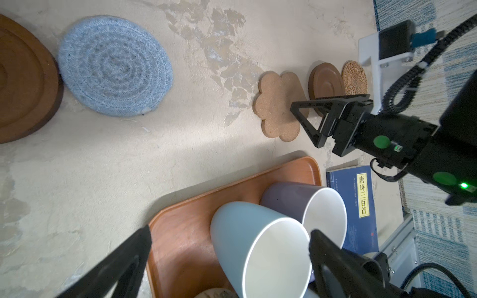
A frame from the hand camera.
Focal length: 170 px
Is the light blue cup at [280, 261] rightward of where the gripper currently is?
yes
Relative to the TCP, is the tan flower coaster at [280, 90] off to the right?
yes
Along the gripper's pointing direction, how far is the fingertip plane from the brown disc at [33, 68]?
0.107 meters
Which way should I jog the tool to line it up with the brown disc at [33, 68], left or right?
left
How far must I push the gripper forward so the fingertips line up with the tan flower coaster at [280, 90]?
0.237 meters
How far off are the gripper fingertips from the woven coaster at [113, 60]?
0.207 meters
How far in front of the tool tip does the light blue cup at [280, 261] sit along the gripper's axis, ignoring sideways offset?
0.048 meters
